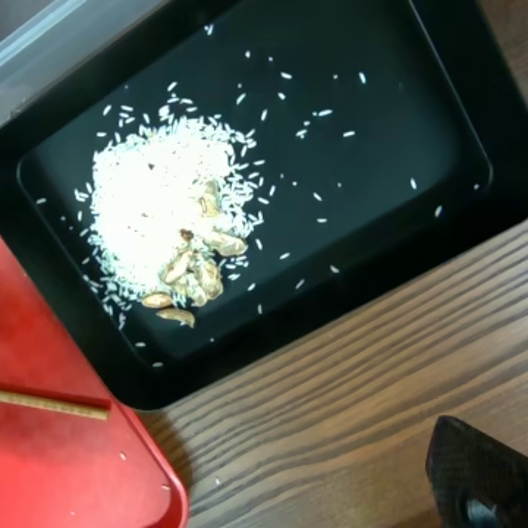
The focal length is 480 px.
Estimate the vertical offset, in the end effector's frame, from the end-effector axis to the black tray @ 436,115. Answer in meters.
Go 0.036 m up.
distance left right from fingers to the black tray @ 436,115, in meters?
It's 0.133 m to the right.
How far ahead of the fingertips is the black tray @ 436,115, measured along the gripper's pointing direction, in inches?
Close to 8.2 in.
